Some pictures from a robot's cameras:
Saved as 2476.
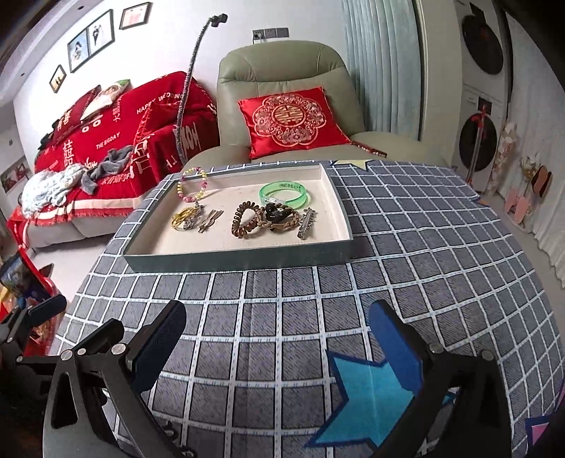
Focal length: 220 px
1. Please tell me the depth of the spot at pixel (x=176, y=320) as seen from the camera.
0.095 m
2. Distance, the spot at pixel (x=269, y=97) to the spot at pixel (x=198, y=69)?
0.914 m
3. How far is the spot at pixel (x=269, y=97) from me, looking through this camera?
0.848 m
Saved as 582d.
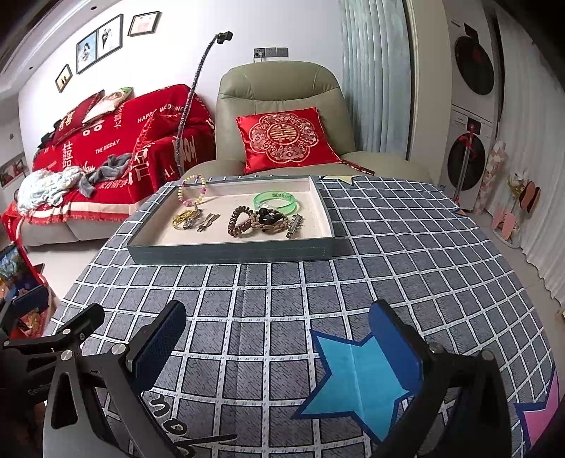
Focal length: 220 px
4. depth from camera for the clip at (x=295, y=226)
0.328 m
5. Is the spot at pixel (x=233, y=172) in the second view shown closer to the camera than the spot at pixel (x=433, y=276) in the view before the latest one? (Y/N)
N
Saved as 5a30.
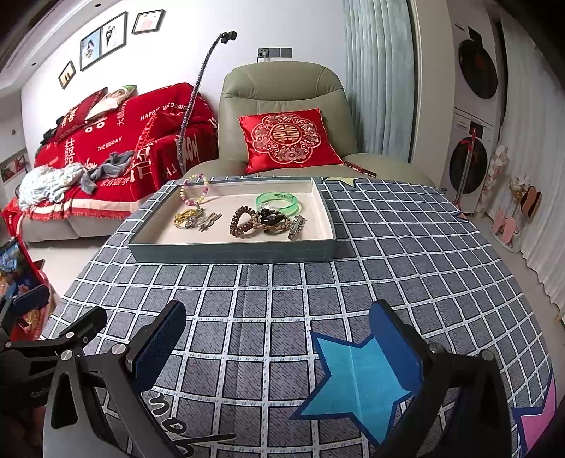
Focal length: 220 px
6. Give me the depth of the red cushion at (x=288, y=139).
0.882 m
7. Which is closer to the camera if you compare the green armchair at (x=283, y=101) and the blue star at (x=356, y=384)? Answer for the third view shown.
the blue star
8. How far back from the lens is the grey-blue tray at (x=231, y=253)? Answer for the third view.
0.267 m
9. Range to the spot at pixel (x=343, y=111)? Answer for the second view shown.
1.051 m
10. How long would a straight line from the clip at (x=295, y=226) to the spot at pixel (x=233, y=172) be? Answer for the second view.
0.583 m
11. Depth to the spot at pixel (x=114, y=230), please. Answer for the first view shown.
1.080 m
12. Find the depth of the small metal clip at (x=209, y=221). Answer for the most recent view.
0.355 m
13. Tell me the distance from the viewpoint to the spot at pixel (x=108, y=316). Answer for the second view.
0.205 m
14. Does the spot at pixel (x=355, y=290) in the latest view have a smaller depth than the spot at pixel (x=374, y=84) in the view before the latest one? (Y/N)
Y
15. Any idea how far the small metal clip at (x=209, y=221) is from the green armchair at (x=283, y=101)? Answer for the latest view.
1.010 m
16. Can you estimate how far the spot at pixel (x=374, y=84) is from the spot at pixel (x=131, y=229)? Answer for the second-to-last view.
1.257 m
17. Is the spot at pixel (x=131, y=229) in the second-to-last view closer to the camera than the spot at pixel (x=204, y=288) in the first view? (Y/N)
N
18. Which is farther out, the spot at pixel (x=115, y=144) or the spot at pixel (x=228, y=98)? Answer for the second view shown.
the spot at pixel (x=115, y=144)
